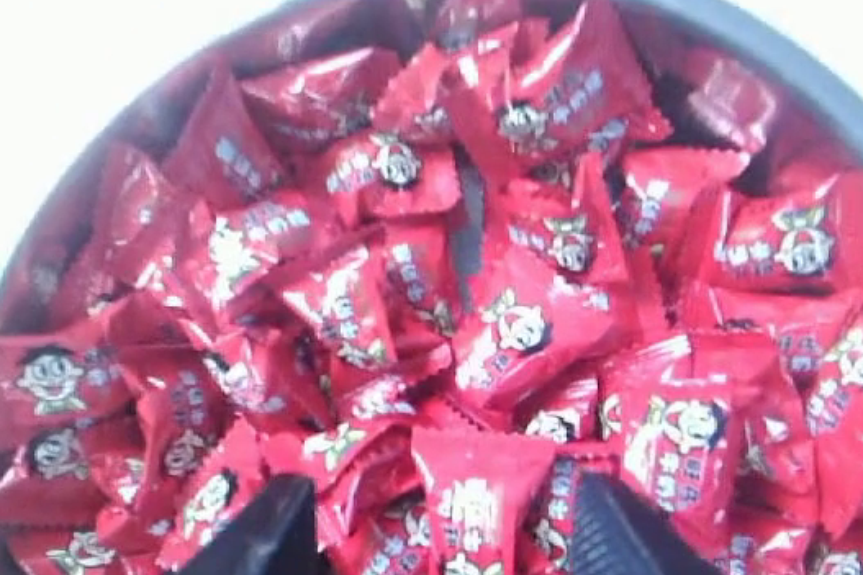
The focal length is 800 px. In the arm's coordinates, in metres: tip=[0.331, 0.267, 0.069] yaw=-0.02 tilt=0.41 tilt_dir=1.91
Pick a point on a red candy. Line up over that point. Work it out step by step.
Red candy: pixel (482, 475)
Going straight down, the gripper lands at: (477, 474)
Gap right in the image ≈ 0.001 m
Gap up in the image ≈ 0.000 m
Image right, in the arm's axes = (cos(yaw), sin(yaw)) = (cos(-0.02), sin(-0.02)) = (1.000, -0.020)
Image up, in the arm's axes = (-sin(yaw), cos(yaw)) = (0.020, 1.000)
Move = gap right * image right + gap up * image up = 0.001 * (1.000, -0.020) + 0.000 * (0.020, 1.000) = (0.001, 0.000) m
New position = tip + move = (0.331, 0.267) + (0.001, 0.000) = (0.332, 0.267) m
Distance to move = sqrt(0.001^2 + 0.000^2) = 0.001 m
Lined up before the move (within 0.02 m)? 0.001 < 0.02, so yes
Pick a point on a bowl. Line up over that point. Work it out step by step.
Bowl: pixel (767, 87)
Going straight down, the gripper lands at: (477, 474)
Gap right in the image ≈ 0.059 m
Gap up in the image ≈ 0.084 m
Image right, in the arm's axes = (cos(yaw), sin(yaw)) = (cos(-0.02), sin(-0.02)) = (1.000, -0.020)
Image up, in the arm's axes = (-sin(yaw), cos(yaw)) = (0.020, 1.000)
Move = gap right * image right + gap up * image up = 0.059 * (1.000, -0.020) + 0.084 * (0.020, 1.000) = (0.061, 0.083) m
New position = tip + move = (0.331, 0.267) + (0.061, 0.083) = (0.392, 0.350) m
Distance to move = sqrt(0.061^2 + 0.083^2) = 0.103 m
Lined up before the move (within 0.02 m)? 0.103 >= 0.02, so no
